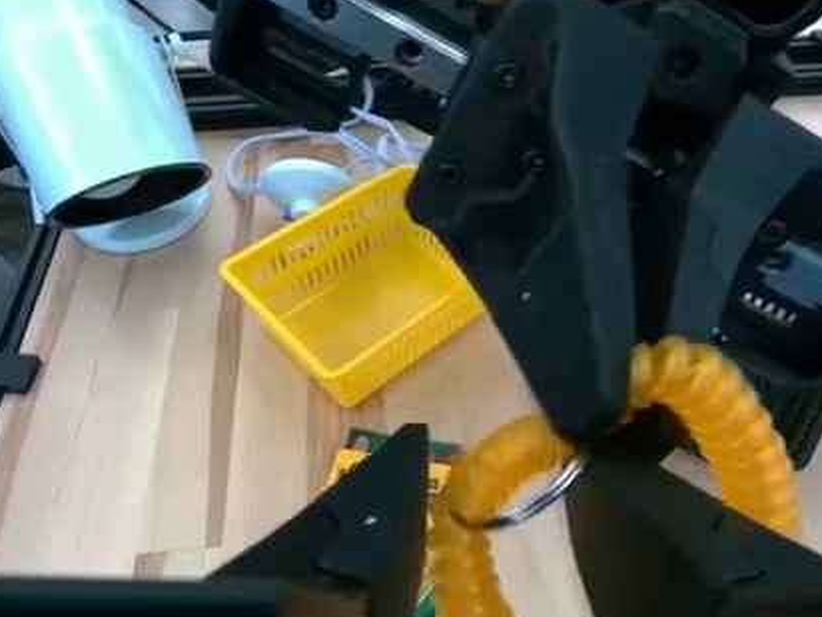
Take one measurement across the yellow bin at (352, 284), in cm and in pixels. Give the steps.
Real span ≈ 11.6 cm
Edge pixels: (313, 213), (400, 370)
Span in pixels = √((400 − 313)² + (370 − 213)²) = 179 px
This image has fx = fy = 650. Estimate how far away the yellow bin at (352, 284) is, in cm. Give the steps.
Distance from the camera = focal length × real span / span in pixels = 650 × 11.6 / 179 = 42.1 cm
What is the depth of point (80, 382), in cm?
40.0
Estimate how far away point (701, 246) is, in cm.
11.5
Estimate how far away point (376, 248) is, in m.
0.460
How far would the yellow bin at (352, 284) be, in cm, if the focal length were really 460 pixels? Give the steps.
Distance from the camera = focal length × real span / span in pixels = 460 × 11.6 / 179 = 29.8 cm
